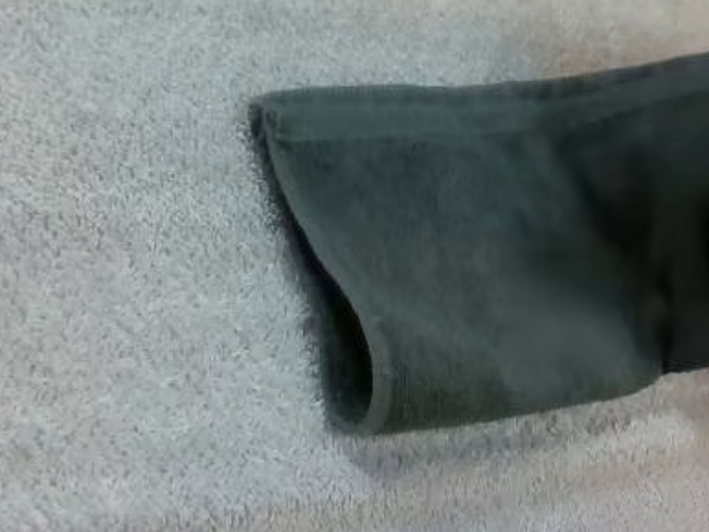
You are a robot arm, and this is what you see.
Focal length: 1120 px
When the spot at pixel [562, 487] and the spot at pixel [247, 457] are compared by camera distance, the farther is the spot at pixel [562, 487].
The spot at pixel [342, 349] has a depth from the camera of 334 mm.
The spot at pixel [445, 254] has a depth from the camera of 363 mm.
